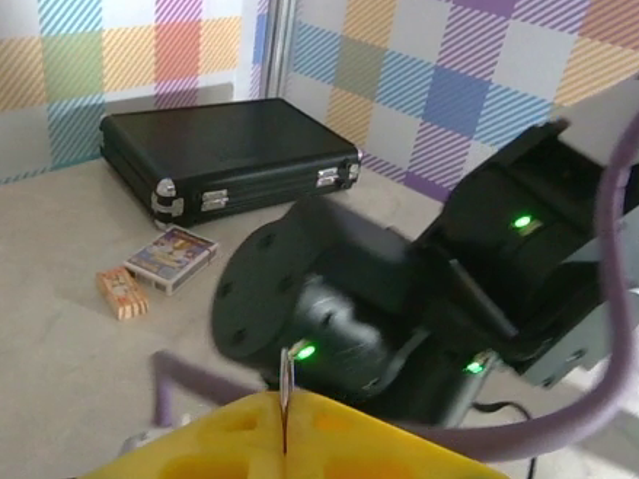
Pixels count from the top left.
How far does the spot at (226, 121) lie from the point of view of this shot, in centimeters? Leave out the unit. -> 77.8
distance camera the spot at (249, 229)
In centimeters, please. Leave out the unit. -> 67.9
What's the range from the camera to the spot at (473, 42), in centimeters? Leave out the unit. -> 80.8
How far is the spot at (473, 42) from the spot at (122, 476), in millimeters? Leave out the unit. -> 837
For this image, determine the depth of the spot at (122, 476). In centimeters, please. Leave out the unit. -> 6.7
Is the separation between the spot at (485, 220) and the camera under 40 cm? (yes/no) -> yes
